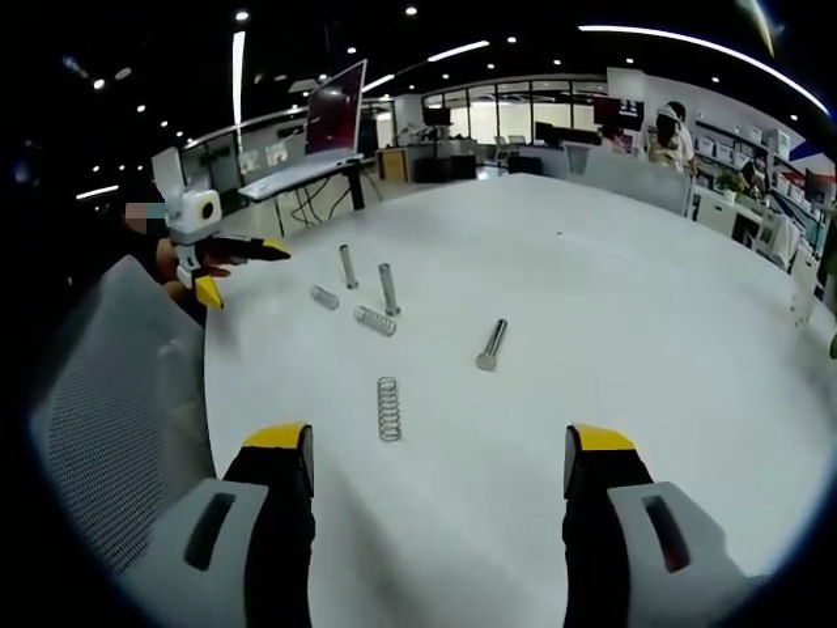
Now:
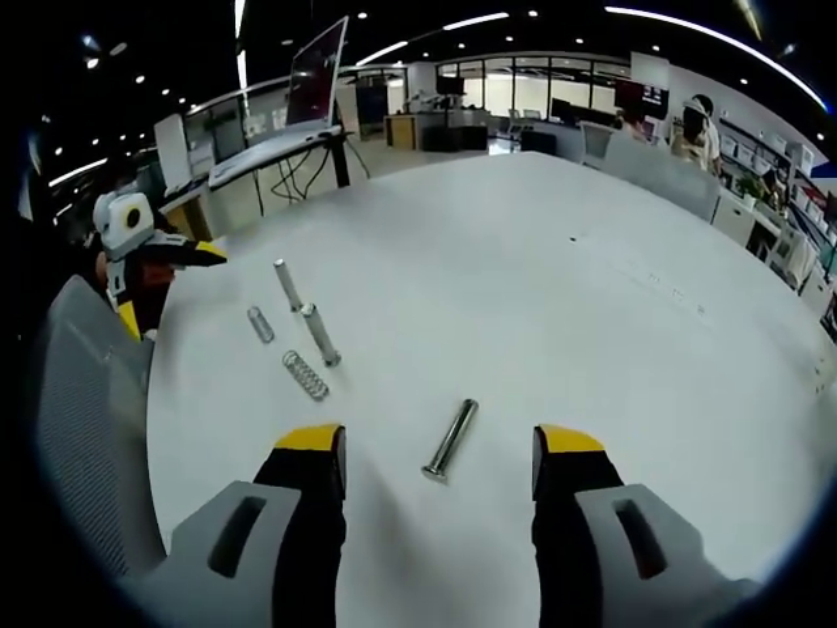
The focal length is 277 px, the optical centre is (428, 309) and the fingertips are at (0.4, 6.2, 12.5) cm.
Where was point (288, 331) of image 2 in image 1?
[351, 299]
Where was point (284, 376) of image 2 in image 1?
[355, 327]
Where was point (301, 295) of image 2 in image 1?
[356, 275]
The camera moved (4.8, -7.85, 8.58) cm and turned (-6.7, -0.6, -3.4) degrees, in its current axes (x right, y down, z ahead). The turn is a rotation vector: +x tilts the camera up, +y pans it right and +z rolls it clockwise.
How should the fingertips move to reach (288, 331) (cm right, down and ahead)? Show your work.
Match in image 1: (351, 299)
Lens distortion: small
Without the rotation = (351, 299) rotated by (6.7, 0.6, 3.4) degrees = (355, 262)
Disparity in y = 262 - 331 = -69 px
Pixels from centre = 262 - 309 = -47 px
Depth = (focal length · move down - pixels from centre · move ahead) / disparity = (277 · (-7.85) - (-47) · 8.58) / (-69) = (-2174.45 - (-403.26)) / (-69) = -1771.19 / (-69) = 25.7 cm
Right of the camera ≈ -14.3 cm
Down from the camera ≈ 2.2 cm
From the fingertips = (right, down, depth) - fingertips = (-14.3, 2.2, 25.7) - (0.4, 6.2, 12.5) = (-14.7, -4.0, 13.2) cm
Between the fingers? no
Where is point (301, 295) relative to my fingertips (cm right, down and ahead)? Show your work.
Match in image 1: (356, 275)
Lens distortion: too large to triangulate
Depth ≈ 29.3 cm
Right of the camera ≈ -14.5 cm
Down from the camera ≈ -1.7 cm
From the fingertips = (right, down, depth) - fingertips = (-14.5, -1.7, 29.3) - (0.4, 6.2, 12.5) = (-14.9, -7.9, 16.8) cm
Between the fingers? no
